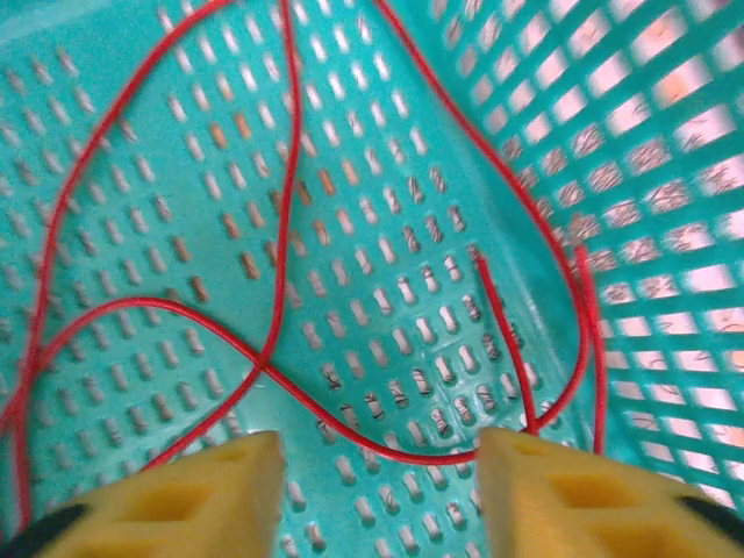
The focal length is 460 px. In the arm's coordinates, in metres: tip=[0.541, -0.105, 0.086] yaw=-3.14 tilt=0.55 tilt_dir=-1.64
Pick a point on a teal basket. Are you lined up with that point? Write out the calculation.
Teal basket: at (610, 99)
Spot straight below the gripper: (370, 403)
Offset right in the picture ≈ 0.056 m
Offset up in the picture ≈ 0.079 m
Picture right, in the arm's axes = (cos(yaw), sin(yaw)) = (cos(-3.14), sin(-3.14)) = (-1.000, -0.002)
Picture up, in the arm's axes = (-sin(yaw), cos(yaw)) = (0.002, -1.000)
Move = offset right * picture right + offset up * picture up = 0.056 * (-1.000, -0.002) + 0.079 * (0.002, -1.000) = (-0.056, -0.079) m
New position = tip + move = (0.541, -0.105) + (-0.056, -0.079) = (0.485, -0.184) m
Length of the move = sqrt((-0.056)^2 + (-0.079)^2) = 0.097 m
Lined up (within 0.02 m)? 0.097 >= 0.02, so no
